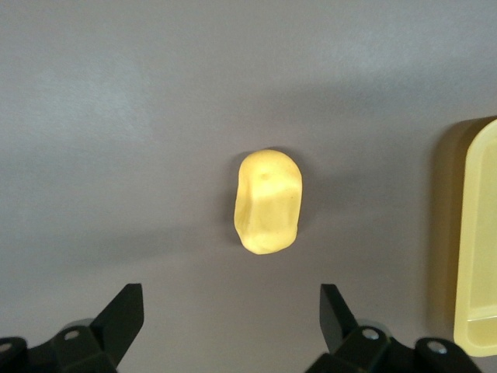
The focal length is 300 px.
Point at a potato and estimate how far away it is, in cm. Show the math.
Location: (268, 202)
Edges: (263, 254), (273, 150)
Apparent span = sqrt((273 - 263)**2 + (254 - 150)**2) = 104 px
Physical span ~ 9.0 cm
Depth = focal length * physical span / apparent span = 300 * 9.0 / 104 = 26.0 cm
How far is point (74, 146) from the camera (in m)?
0.272
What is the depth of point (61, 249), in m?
0.298
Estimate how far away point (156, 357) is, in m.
0.335
